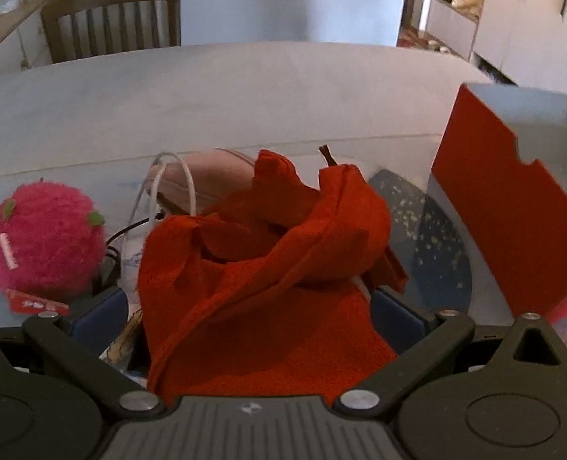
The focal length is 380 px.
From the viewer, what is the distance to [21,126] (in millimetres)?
404

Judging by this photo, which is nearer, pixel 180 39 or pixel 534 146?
pixel 534 146

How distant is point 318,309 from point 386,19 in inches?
56.94

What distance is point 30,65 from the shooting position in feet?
2.622

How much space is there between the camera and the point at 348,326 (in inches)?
7.41

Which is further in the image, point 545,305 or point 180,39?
point 180,39

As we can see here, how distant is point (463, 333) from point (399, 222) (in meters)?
0.259

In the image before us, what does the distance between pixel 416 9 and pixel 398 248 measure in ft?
10.750

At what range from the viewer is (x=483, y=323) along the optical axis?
0.269 meters

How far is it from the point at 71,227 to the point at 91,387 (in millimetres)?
191

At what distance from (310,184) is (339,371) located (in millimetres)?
220

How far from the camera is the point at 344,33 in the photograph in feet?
4.244

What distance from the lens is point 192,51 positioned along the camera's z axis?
1.830 feet

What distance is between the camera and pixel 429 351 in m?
0.081

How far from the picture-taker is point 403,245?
1.045 ft

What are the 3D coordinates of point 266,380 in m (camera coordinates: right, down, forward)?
(-0.007, 0.068, 0.160)

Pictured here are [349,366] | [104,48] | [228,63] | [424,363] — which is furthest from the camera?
[104,48]

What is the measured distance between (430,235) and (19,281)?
331 millimetres

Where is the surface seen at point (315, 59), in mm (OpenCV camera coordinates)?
(56, -271, 560)

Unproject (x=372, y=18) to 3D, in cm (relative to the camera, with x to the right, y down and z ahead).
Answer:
(36.5, -80.8, 126.8)

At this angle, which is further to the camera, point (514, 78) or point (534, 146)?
point (514, 78)

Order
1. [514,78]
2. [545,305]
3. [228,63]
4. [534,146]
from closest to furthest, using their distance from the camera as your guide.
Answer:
[545,305] → [534,146] → [228,63] → [514,78]

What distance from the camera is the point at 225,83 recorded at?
1.596ft
